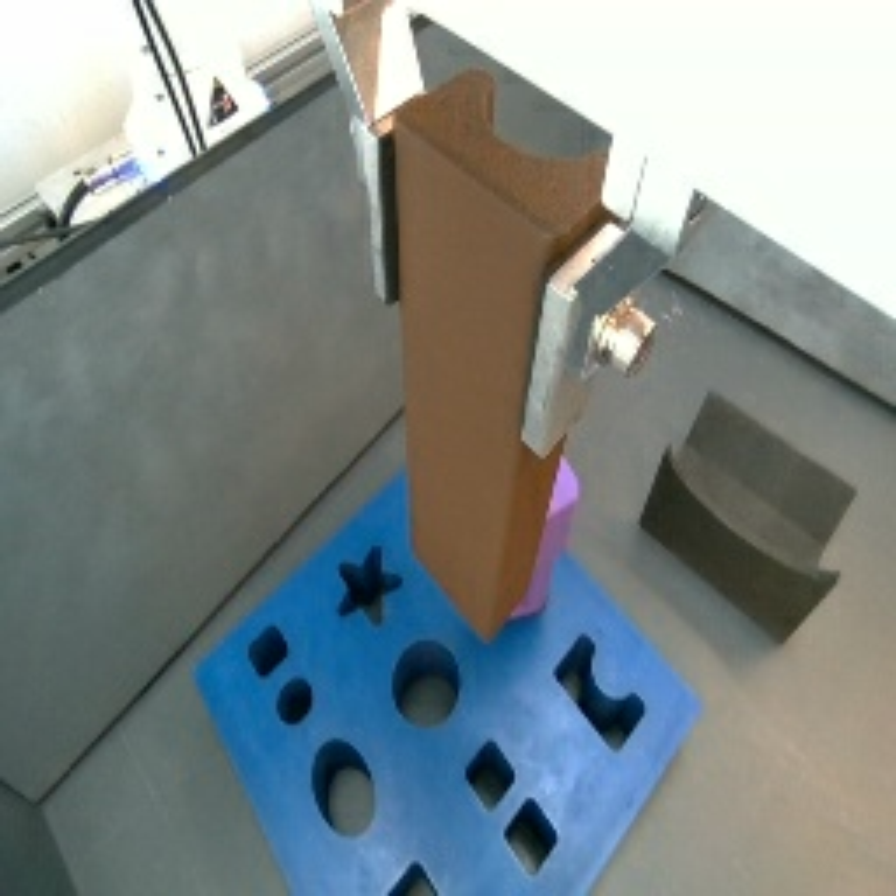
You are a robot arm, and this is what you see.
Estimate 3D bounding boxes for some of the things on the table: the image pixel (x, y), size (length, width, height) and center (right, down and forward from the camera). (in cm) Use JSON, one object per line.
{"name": "dark gray curved block", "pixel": [743, 509], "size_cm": [11.9, 11.0, 6.5], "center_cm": [23.2, 2.9, 42.1]}

